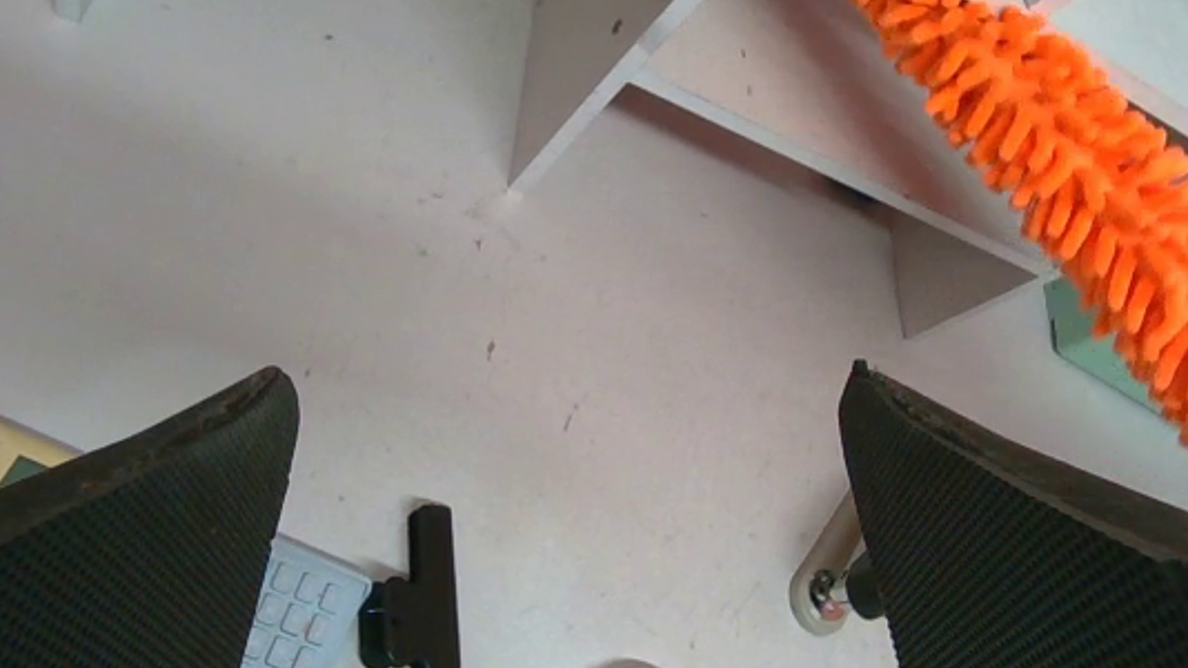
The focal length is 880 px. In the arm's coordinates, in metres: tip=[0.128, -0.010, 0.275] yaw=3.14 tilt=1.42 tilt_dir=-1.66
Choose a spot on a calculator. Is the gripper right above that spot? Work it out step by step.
Calculator: pixel (312, 597)
Spot straight below the gripper: (251, 611)
Offset right in the image ≈ 0.021 m
Offset up in the image ≈ 0.005 m
Image right, in the arm's axes = (cos(yaw), sin(yaw)) = (cos(3.14), sin(3.14)) = (-1.000, 0.002)
Image up, in the arm's axes = (-sin(yaw), cos(yaw)) = (-0.002, -1.000)
Move = offset right * image right + offset up * image up = 0.021 * (-1.000, 0.002) + 0.005 * (-0.002, -1.000) = (-0.021, -0.005) m
Target = tip + move = (0.128, -0.010) + (-0.021, -0.005) = (0.107, -0.015) m
Length of the move = sqrt((-0.021)^2 + (-0.005)^2) = 0.022 m
Lined up (within 0.02 m)? 0.022 >= 0.02, so no
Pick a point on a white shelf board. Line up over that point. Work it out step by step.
White shelf board: pixel (777, 59)
Spot straight below the gripper: (251, 611)
Offset right in the image ≈ 0.210 m
Offset up in the image ≈ 0.289 m
Image right, in the arm's axes = (cos(yaw), sin(yaw)) = (cos(3.14), sin(3.14)) = (-1.000, 0.002)
Image up, in the arm's axes = (-sin(yaw), cos(yaw)) = (-0.002, -1.000)
Move = offset right * image right + offset up * image up = 0.210 * (-1.000, 0.002) + 0.289 * (-0.002, -1.000) = (-0.211, -0.289) m
Target = tip + move = (0.128, -0.010) + (-0.211, -0.289) = (-0.083, -0.299) m
Length of the move = sqrt((-0.211)^2 + (-0.289)^2) = 0.358 m
Lined up before moving (within 0.02 m)? 0.358 >= 0.02, so no
